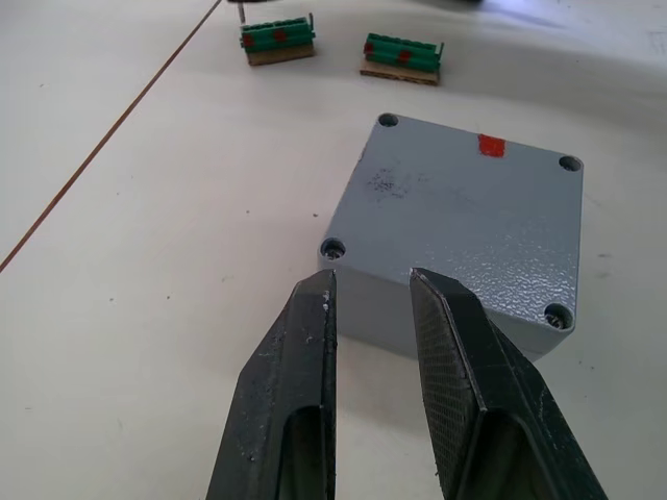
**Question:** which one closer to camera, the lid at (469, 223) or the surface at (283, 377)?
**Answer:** the surface at (283, 377)

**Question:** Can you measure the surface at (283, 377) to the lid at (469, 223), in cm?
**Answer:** 8.7cm

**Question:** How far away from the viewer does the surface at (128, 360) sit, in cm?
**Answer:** 16.3cm

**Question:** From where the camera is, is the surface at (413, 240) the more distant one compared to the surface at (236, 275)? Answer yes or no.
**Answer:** no

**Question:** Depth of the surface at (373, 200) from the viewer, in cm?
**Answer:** 13.3cm

